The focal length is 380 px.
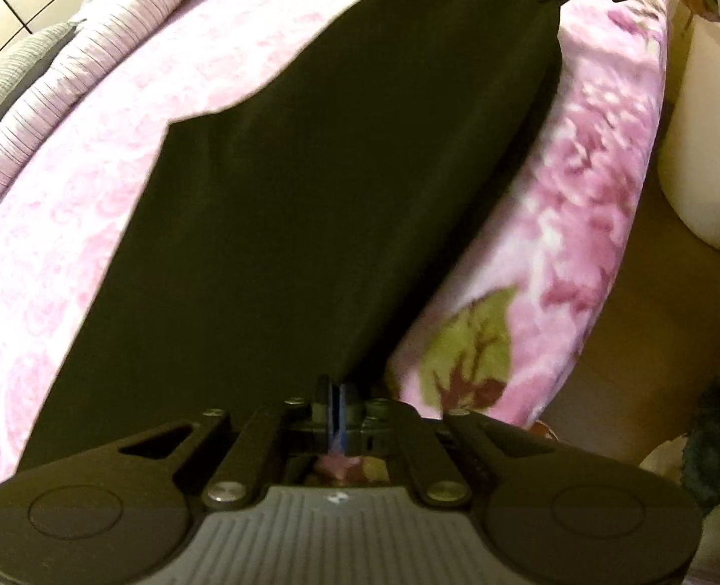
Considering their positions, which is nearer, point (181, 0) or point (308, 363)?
point (308, 363)

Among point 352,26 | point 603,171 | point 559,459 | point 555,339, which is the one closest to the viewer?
point 559,459

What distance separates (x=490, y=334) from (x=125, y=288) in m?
0.248

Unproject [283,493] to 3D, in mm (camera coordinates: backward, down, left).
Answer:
(-60, 37, 13)

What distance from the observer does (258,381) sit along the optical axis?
0.190 metres

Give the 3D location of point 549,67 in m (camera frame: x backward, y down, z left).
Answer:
(-0.243, -0.188, -0.164)

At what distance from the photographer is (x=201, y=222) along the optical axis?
0.241 metres

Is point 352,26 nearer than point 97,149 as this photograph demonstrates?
Yes

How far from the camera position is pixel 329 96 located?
25.8 cm

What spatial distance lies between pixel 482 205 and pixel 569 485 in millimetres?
182

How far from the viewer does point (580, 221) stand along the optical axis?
202mm

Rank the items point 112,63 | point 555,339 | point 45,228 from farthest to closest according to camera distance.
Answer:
point 112,63
point 45,228
point 555,339

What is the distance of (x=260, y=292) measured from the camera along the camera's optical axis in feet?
0.692

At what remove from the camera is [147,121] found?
39.9cm

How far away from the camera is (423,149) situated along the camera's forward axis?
0.227 m

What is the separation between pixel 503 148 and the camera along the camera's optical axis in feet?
0.709

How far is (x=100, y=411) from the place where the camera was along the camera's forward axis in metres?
0.201

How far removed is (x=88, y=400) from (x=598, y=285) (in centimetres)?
34.5

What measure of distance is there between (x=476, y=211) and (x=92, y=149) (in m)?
0.529

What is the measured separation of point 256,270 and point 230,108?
170 mm

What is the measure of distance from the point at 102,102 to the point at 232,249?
0.543 m

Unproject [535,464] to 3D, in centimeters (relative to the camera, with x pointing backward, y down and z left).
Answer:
(-6.4, 3.5, -3.6)
